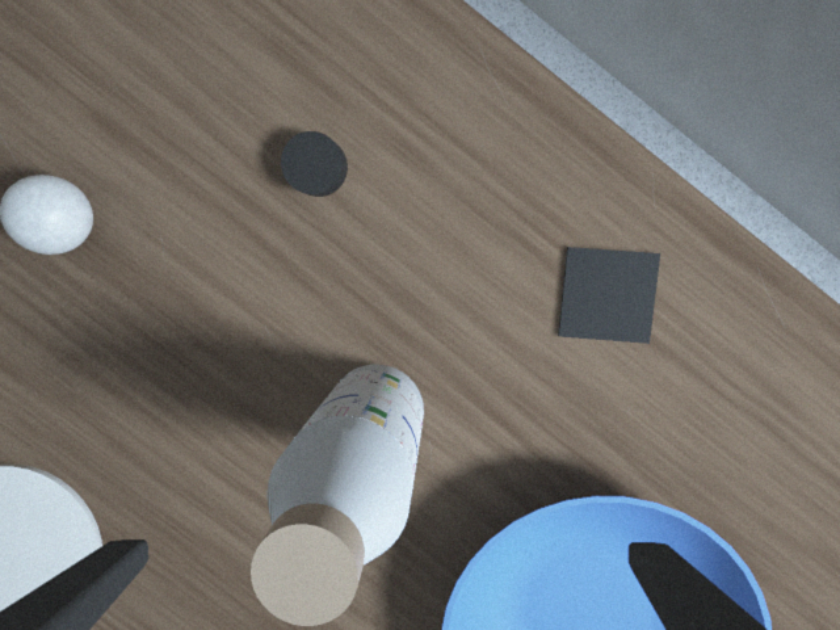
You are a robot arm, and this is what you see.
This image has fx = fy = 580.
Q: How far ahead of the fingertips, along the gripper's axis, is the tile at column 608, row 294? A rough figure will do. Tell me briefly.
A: 20 cm.
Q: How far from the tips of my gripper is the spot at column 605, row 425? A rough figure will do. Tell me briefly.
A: 23 cm away.
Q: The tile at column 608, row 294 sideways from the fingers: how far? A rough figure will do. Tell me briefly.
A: Maybe 10 cm right.
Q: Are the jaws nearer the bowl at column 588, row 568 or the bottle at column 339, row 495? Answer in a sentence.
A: It's the bottle that's closer.
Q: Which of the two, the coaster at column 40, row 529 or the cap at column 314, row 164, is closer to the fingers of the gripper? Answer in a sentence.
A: The cap sits closer.
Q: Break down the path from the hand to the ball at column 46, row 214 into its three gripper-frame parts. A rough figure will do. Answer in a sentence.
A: Move the gripper 18 cm left, 7 cm up and 17 cm forward.
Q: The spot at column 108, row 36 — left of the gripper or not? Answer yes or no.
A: Yes
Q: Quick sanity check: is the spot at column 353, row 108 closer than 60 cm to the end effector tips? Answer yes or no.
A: Yes
